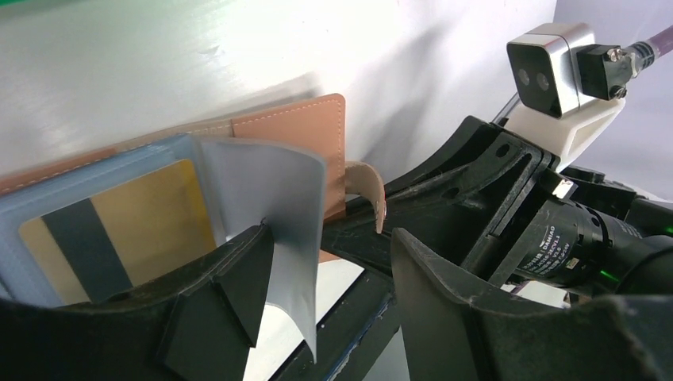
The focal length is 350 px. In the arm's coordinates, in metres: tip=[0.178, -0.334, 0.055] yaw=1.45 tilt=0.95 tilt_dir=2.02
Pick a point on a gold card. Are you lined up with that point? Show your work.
Gold card: pixel (115, 240)
Where the gripper would land if it went straight down: (261, 200)
Gap right in the picture ≈ -0.070 m
Gap up in the picture ≈ 0.015 m, ignoring height (the point only appears below the landing spot because of the viewpoint)
Picture right, in the arm's axes = (cos(yaw), sin(yaw)) = (cos(1.45), sin(1.45)) = (0.121, 0.993)
Picture up, in the arm's axes = (-sin(yaw), cos(yaw)) = (-0.993, 0.121)
Move = gap right × picture right + gap up × picture up = -0.070 × (0.121, 0.993) + 0.015 × (-0.993, 0.121) = (-0.023, -0.068) m
Goal = tip + move = (0.178, -0.334) + (-0.023, -0.068) = (0.155, -0.402) m
Distance to move = √((-0.023)² + (-0.068)²) = 0.072 m
Lined up (within 0.02 m)? 0.072 ≥ 0.02, so no
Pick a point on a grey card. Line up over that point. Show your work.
Grey card: pixel (267, 174)
Where the gripper would land if it went straight down: (261, 200)
Gap right in the picture ≈ -0.013 m
Gap up in the picture ≈ 0.026 m
Picture right, in the arm's axes = (cos(yaw), sin(yaw)) = (cos(1.45), sin(1.45)) = (0.121, 0.993)
Picture up, in the arm's axes = (-sin(yaw), cos(yaw)) = (-0.993, 0.121)
Move = gap right × picture right + gap up × picture up = -0.013 × (0.121, 0.993) + 0.026 × (-0.993, 0.121) = (-0.027, -0.010) m
Goal = tip + move = (0.178, -0.334) + (-0.027, -0.010) = (0.151, -0.344) m
Distance to move = √((-0.027)² + (-0.010)²) = 0.029 m
Already lined up (within 0.02 m)? 0.029 ≥ 0.02, so no
